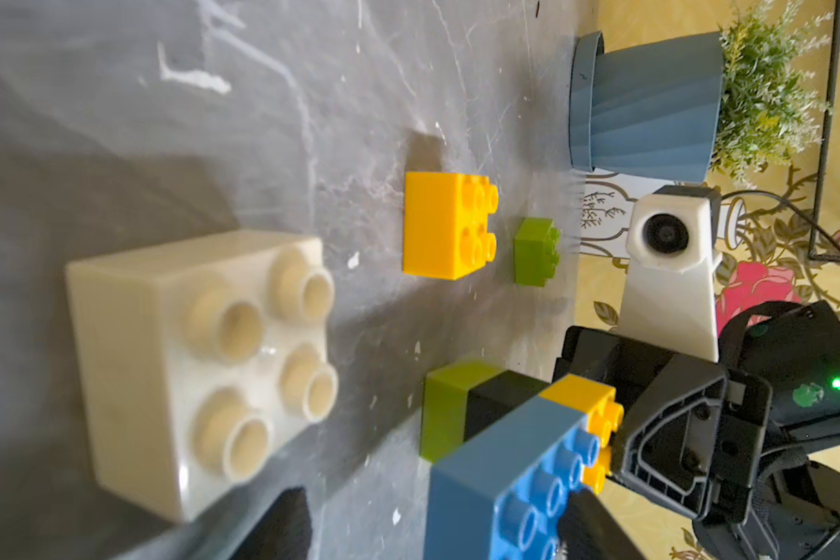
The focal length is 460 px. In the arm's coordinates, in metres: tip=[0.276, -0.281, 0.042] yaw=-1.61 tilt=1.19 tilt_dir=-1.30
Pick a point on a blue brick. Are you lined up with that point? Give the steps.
Blue brick: at (502, 488)
Going straight down, the gripper lands at: (292, 473)
Offset right in the image ≈ 0.012 m
Offset up in the image ≈ 0.001 m
Image right, in the arm's axes = (cos(yaw), sin(yaw)) = (cos(-1.61), sin(-1.61)) = (-0.039, -0.999)
Image up, in the arm's axes = (-sin(yaw), cos(yaw)) = (0.999, -0.039)
Move = offset right × image right + offset up × image up = 0.012 × (-0.039, -0.999) + 0.001 × (0.999, -0.039) = (0.001, -0.012) m
New position = tip + move = (0.276, -0.281) + (0.001, -0.012) = (0.277, -0.293) m
Length of the move = √(0.001² + (-0.012)²) = 0.012 m
Lined up (within 0.02 m)? 0.012 < 0.02, so yes
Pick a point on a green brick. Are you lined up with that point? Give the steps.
Green brick: at (451, 381)
Going straight down, the gripper lands at: (292, 473)
Offset right in the image ≈ 0.074 m
Offset up in the image ≈ -0.008 m (as if seen from straight overhead; perspective puts the point's pixel above the landing spot)
Image right, in the arm's axes = (cos(yaw), sin(yaw)) = (cos(-1.61), sin(-1.61)) = (-0.039, -0.999)
Image up, in the arm's axes = (-sin(yaw), cos(yaw)) = (0.999, -0.039)
Move = offset right × image right + offset up × image up = 0.074 × (-0.039, -0.999) + (-0.008) × (0.999, -0.039) = (-0.011, -0.074) m
New position = tip + move = (0.276, -0.281) + (-0.011, -0.074) = (0.265, -0.355) m
Length of the move = √((-0.011)² + (-0.074)²) = 0.075 m
Lined up (within 0.02 m)? 0.075 ≥ 0.02, so no
